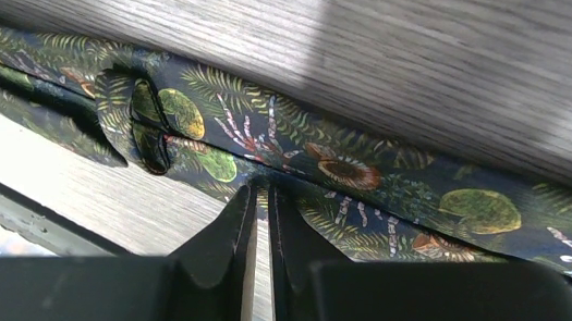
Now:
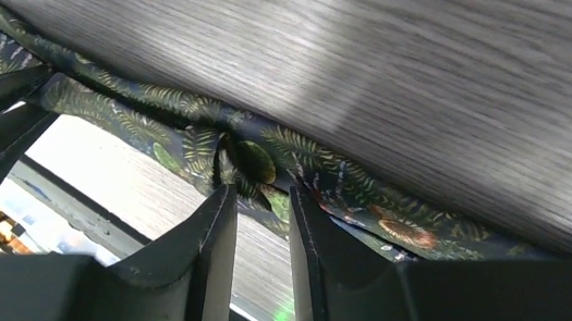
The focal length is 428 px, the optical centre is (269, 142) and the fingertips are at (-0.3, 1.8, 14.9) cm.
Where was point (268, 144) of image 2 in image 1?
[190, 88]
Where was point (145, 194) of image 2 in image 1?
[77, 179]
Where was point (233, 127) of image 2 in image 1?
[150, 73]
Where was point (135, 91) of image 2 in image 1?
[32, 44]
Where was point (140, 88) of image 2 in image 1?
[37, 39]
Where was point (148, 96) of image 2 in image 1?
[48, 47]
